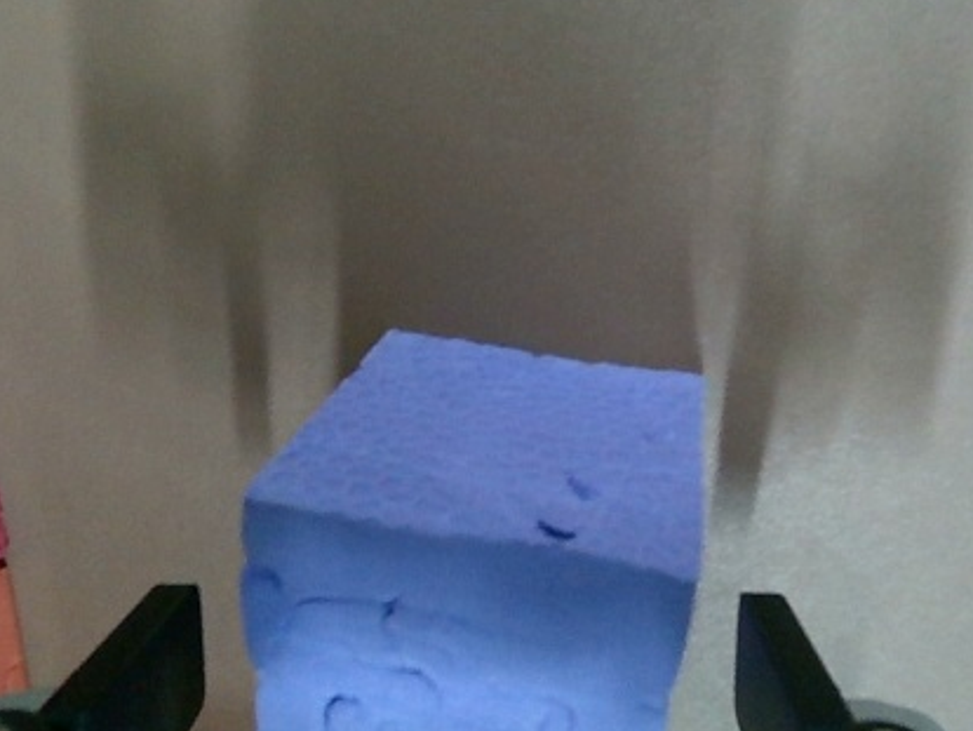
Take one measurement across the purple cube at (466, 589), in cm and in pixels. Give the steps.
Physical span ≈ 5.8 cm
Edge pixels: (243, 589), (692, 589)
Apparent span = 692 - 243 = 449 px
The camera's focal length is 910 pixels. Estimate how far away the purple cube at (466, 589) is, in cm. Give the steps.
Distance from the camera = focal length * physical span / apparent span = 910 * 5.8 / 449 = 11.8 cm
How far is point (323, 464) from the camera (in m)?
0.124
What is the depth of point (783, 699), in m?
0.122
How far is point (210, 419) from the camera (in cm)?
18.3
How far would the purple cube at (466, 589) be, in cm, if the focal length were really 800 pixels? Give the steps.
Distance from the camera = focal length * physical span / apparent span = 800 * 5.8 / 449 = 10.3 cm
